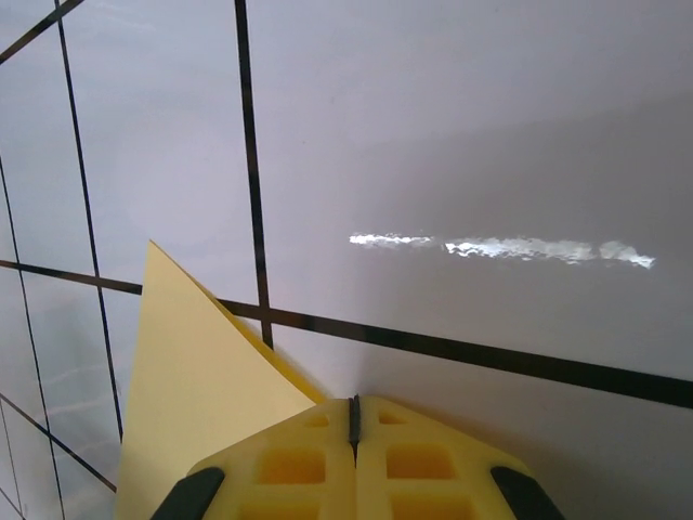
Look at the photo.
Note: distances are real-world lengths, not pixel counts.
Query: Can you measure the point at (488, 275) to the point at (24, 455)? Tell me briefly.
Result: 353 millimeters
Query: Can you measure the point at (158, 141) to the point at (207, 210)? Tell me briefly.
Result: 30 millimeters
Query: Can you measure the point at (233, 427) to the point at (193, 191)? Tell me briefly.
Result: 70 millimeters
Query: What is the depth value of the point at (158, 141)? Tell me briefly.
Result: Around 127 millimeters.
